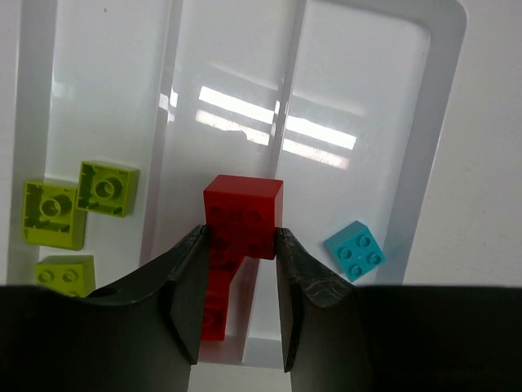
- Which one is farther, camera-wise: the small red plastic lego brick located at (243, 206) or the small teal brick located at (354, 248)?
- The small teal brick.
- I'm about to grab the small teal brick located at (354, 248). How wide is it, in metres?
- 0.031 metres.
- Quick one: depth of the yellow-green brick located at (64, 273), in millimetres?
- 215 millimetres.
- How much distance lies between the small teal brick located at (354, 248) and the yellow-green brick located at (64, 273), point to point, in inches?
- 8.0 inches.
